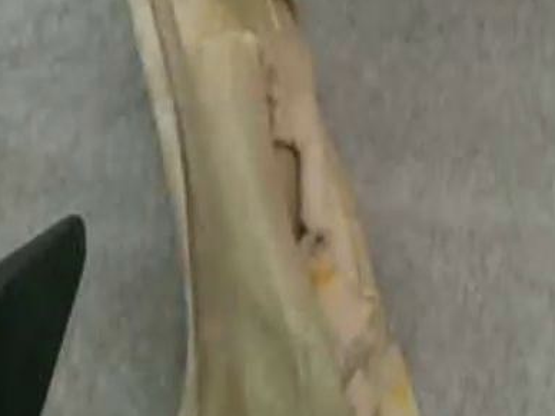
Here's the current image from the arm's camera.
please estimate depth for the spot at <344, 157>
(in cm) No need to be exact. 26 centimetres
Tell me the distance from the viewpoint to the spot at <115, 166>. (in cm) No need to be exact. 24 centimetres
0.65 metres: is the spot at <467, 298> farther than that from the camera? no
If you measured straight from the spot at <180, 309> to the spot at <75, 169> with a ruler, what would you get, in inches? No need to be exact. 2 inches
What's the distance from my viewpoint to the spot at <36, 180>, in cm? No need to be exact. 24 centimetres
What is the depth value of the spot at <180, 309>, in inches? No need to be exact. 9 inches
